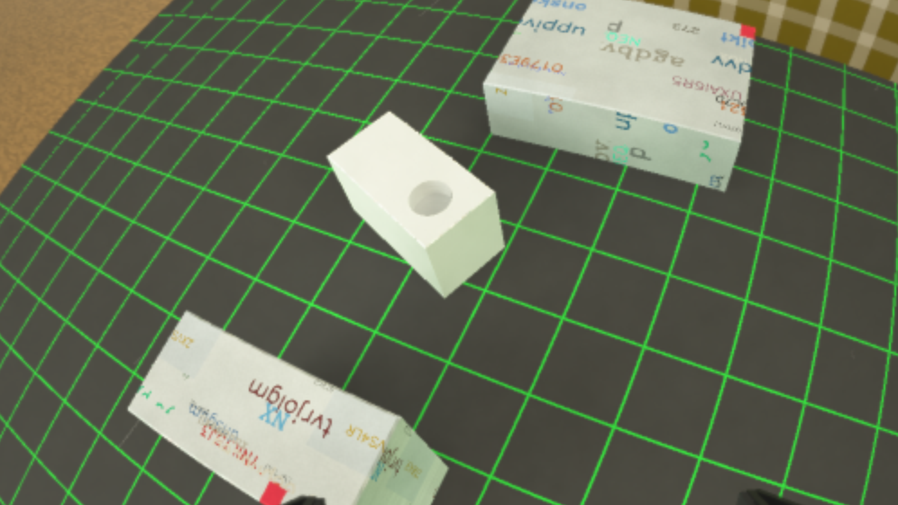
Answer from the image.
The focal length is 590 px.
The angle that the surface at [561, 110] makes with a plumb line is 0 deg.
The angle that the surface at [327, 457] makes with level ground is 0 deg.
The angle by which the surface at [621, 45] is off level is 0 deg.
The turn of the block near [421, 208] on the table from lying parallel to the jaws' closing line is 47 deg.
